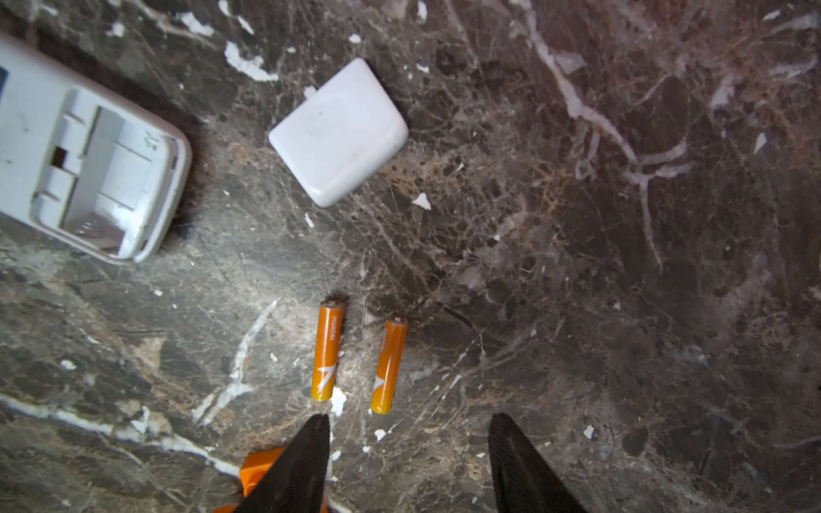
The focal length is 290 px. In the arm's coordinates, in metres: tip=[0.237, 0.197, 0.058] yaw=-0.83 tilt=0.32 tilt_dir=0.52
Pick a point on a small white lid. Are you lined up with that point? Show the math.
Small white lid: at (340, 134)
Spot straight below the gripper: (397, 369)
Offset right in the picture ≈ -0.023 m
Offset up in the picture ≈ 0.096 m
Picture right, in the arm's axes = (cos(yaw), sin(yaw)) = (cos(-0.83), sin(-0.83)) = (0.675, -0.738)
Picture up, in the arm's axes = (-sin(yaw), cos(yaw)) = (0.738, 0.675)
Move = offset right * picture right + offset up * picture up = -0.023 * (0.675, -0.738) + 0.096 * (0.738, 0.675) = (0.055, 0.082) m
New position = tip + move = (0.237, 0.197) + (0.055, 0.082) = (0.292, 0.279) m
Length of the move = sqrt(0.055^2 + 0.082^2) = 0.099 m
Lined up (within 0.02 m)? 0.099 >= 0.02, so no
